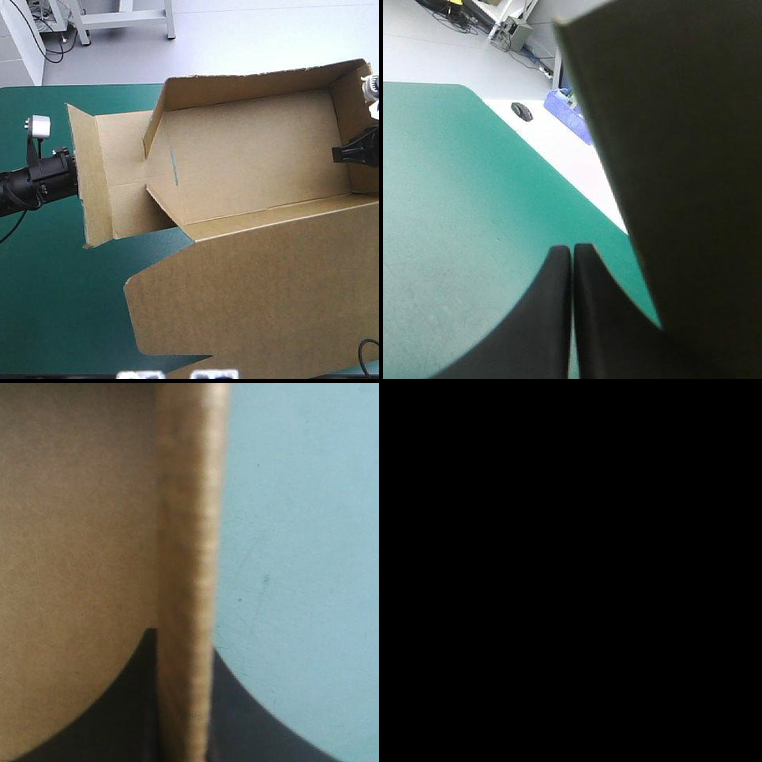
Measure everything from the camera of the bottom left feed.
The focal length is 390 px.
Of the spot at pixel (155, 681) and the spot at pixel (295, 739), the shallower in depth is the spot at pixel (295, 739).
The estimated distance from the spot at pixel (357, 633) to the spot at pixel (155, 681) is 38 cm.
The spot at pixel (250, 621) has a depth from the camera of 42 cm.
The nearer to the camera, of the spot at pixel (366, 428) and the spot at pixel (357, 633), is the spot at pixel (357, 633).
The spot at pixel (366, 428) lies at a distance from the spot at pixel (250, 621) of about 29 cm.
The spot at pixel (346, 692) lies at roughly 40 cm from the camera.
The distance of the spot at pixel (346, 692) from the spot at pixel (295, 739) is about 37 cm.
